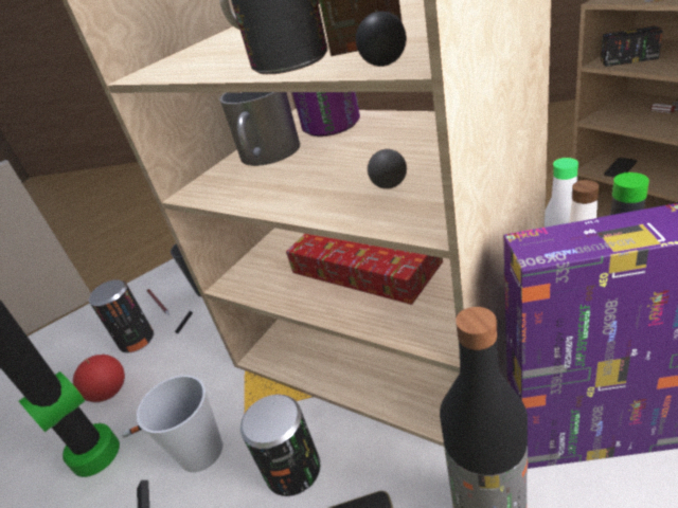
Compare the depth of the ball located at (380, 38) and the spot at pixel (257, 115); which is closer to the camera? the ball located at (380, 38)
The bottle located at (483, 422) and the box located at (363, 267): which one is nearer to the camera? the bottle
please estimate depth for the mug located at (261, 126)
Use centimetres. roughly 65.2 cm
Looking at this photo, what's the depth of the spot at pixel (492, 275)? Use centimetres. roughly 54.4 cm
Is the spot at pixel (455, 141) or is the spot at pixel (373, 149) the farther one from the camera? the spot at pixel (373, 149)
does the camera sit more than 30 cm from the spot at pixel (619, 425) yes
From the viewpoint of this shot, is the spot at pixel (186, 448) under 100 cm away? yes
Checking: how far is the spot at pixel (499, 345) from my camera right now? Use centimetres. roughly 62.2 cm
